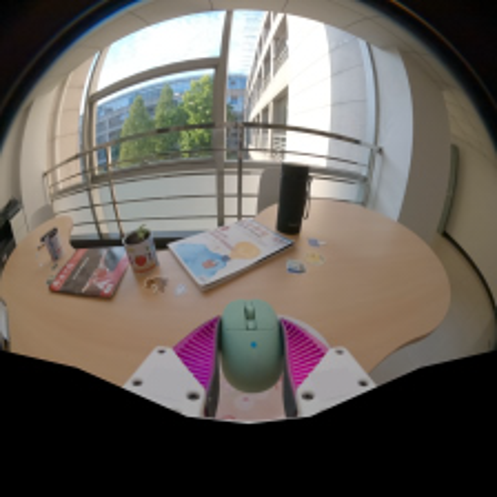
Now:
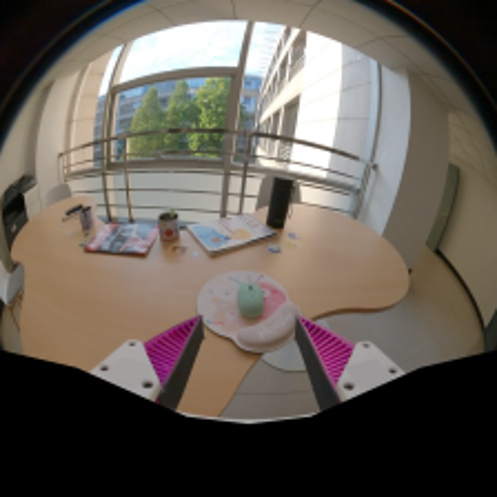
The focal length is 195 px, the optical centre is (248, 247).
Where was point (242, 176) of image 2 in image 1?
[238, 173]
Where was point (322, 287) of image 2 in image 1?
[371, 319]
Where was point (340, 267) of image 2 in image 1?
[383, 281]
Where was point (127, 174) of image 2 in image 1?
[112, 186]
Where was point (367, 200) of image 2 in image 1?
[375, 188]
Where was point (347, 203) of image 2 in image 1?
[353, 192]
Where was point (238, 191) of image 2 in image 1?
[235, 191]
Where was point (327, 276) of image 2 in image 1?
[372, 299]
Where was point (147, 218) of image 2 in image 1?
hidden
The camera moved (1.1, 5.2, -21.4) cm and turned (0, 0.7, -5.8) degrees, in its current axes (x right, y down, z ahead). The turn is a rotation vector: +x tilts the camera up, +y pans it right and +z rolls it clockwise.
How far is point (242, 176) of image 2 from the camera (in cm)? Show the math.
In image 1: (238, 173)
Lens distortion: small
With the camera's turn undone = (238, 173) rotated by (0, -0.7, 5.8) degrees = (243, 172)
Parallax in y = 172 - 176 = -4 px, too small to triangulate
Depth ≈ 179.2 cm
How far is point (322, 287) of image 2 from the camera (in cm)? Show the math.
In image 1: (371, 319)
Lens distortion: too large to triangulate
Depth ≈ 53.0 cm
